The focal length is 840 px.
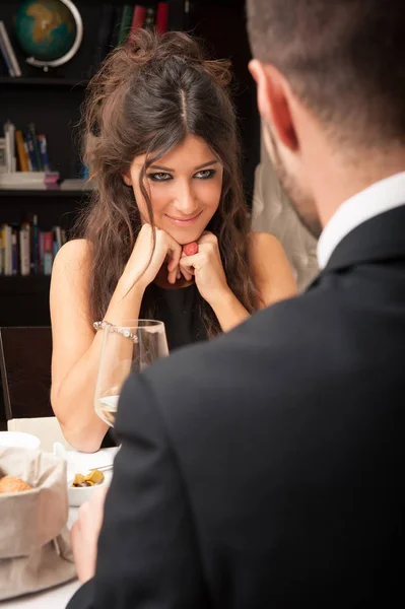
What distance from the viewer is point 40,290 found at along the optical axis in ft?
14.2

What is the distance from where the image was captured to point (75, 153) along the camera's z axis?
4.48 metres

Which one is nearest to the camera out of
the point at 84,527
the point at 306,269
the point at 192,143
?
the point at 84,527

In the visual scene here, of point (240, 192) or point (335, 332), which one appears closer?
point (335, 332)

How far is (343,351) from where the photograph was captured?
512 millimetres

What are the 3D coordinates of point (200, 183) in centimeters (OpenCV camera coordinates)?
(0, -27, 190)

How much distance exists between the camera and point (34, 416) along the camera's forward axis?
208 centimetres

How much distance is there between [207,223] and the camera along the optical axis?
204cm

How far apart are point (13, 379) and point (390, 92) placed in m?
1.66

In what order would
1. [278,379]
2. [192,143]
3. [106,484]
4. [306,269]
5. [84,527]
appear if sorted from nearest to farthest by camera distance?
[278,379] < [84,527] < [106,484] < [192,143] < [306,269]

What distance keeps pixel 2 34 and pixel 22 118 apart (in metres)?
0.47

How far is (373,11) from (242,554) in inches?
14.1

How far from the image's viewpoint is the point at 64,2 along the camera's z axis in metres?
4.25

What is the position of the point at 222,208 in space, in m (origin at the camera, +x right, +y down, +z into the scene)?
(0.05, -0.24, 2.08)

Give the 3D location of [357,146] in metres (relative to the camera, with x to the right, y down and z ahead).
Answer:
(0.11, -0.11, 0.58)

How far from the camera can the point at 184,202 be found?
1.87 metres

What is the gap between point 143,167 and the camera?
72.5 inches

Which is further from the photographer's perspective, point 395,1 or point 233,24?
point 233,24

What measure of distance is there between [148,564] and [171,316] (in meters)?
1.56

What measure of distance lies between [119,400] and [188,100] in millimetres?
1416

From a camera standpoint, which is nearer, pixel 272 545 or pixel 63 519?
pixel 272 545

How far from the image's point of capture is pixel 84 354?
1.80 meters

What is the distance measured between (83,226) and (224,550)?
1.72 m
